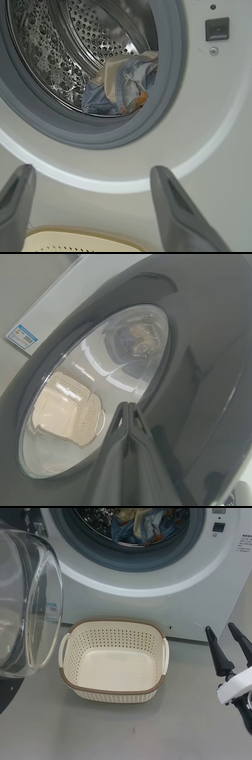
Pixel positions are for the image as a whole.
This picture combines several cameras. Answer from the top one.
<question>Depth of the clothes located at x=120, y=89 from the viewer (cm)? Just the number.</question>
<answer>46.0</answer>
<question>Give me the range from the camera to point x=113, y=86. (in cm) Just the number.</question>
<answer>46.1</answer>
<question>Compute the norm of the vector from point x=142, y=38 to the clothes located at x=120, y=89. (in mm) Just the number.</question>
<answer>251</answer>
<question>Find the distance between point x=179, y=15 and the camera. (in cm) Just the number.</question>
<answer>29.7</answer>
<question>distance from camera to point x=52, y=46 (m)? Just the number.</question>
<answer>0.672</answer>
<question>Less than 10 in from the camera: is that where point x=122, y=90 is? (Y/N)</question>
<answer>N</answer>
